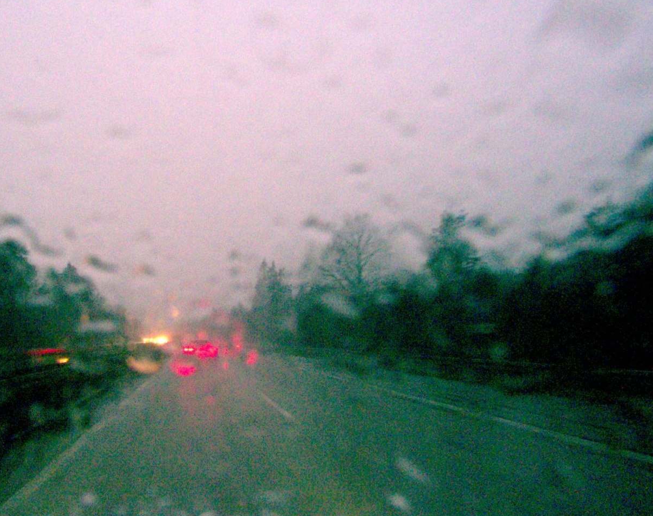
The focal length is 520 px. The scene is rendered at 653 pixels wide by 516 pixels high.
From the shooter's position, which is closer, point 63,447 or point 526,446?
point 63,447

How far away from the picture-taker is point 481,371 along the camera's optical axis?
2006cm

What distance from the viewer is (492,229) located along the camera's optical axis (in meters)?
20.4

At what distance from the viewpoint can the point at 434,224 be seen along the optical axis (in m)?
20.8

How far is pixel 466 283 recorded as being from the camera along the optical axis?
20.6 meters

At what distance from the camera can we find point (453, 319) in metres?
20.5

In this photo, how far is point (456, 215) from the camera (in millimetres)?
20661

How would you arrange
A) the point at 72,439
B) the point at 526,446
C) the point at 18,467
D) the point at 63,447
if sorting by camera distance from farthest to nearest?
the point at 526,446 → the point at 72,439 → the point at 63,447 → the point at 18,467

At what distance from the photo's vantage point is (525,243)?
801 inches

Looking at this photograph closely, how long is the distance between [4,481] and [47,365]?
8754 millimetres

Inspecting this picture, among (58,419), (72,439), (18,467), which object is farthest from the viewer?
(58,419)

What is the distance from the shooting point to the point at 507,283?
803 inches

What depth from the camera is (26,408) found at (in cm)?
815

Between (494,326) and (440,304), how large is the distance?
1.88 m

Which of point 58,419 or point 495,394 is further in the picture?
point 495,394

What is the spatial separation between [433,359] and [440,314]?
1.63 m

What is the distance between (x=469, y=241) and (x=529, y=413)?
6.14m

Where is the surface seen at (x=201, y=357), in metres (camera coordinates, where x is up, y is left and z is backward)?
(-4.64, 5.95, -24.27)

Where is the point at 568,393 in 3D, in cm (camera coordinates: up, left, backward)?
(-359, -605, -1536)

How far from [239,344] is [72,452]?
45.5m

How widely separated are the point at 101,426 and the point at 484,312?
1513 centimetres

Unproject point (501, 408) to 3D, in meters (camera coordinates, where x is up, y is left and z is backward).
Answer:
(-5.24, -5.81, -19.77)

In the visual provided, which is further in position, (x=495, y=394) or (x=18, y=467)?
(x=495, y=394)
